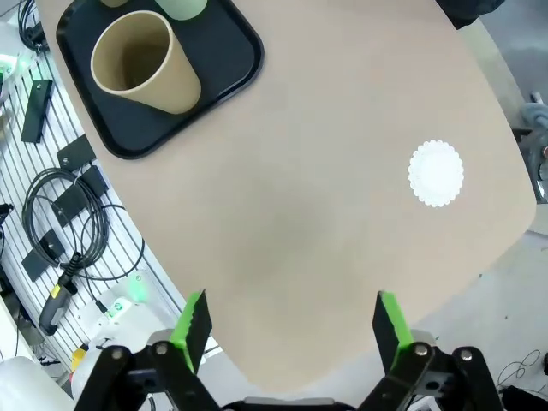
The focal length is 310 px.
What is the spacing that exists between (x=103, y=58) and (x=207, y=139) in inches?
7.26

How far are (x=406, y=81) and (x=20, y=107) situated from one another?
0.821 meters

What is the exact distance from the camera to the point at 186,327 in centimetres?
11.0

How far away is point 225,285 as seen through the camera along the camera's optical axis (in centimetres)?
42.8

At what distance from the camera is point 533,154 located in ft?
2.880

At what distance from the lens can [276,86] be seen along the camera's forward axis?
15.46 inches

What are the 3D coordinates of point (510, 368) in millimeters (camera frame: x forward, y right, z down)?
(1448, 1613, 1051)

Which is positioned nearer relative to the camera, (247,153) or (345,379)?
(247,153)

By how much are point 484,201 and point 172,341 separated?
19.31 inches

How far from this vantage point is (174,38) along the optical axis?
234 mm

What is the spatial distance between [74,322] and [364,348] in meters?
0.625

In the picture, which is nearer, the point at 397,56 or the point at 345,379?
the point at 397,56

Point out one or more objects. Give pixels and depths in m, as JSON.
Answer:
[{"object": "tan cup", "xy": [141, 64], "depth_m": 0.334}, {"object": "coaster", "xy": [437, 174], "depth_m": 0.407}, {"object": "table", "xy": [300, 215], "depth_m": 0.415}]

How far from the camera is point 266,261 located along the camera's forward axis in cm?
42.4

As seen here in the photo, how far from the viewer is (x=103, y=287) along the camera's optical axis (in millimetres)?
568

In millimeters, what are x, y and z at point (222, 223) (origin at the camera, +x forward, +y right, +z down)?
(417, -73, 11)

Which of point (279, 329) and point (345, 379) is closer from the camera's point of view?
point (279, 329)

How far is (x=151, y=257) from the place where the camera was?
57.0 centimetres
